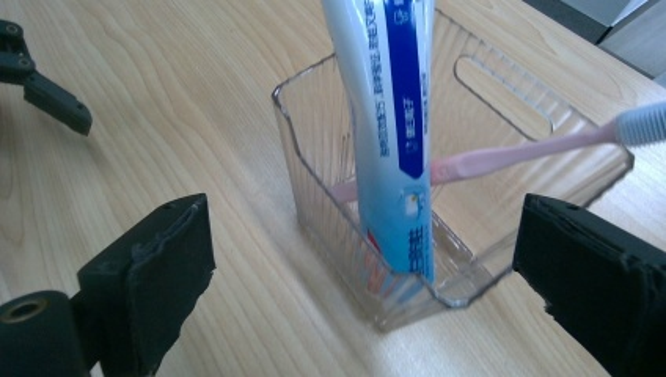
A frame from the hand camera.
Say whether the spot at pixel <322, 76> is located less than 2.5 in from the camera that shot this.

no

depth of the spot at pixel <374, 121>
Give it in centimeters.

13.3 cm

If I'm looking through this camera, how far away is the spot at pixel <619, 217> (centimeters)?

24.0 cm

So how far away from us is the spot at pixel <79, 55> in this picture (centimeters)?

30.0 cm

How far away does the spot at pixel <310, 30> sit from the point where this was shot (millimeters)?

329 mm

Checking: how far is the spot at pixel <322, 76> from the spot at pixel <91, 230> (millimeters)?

181 mm

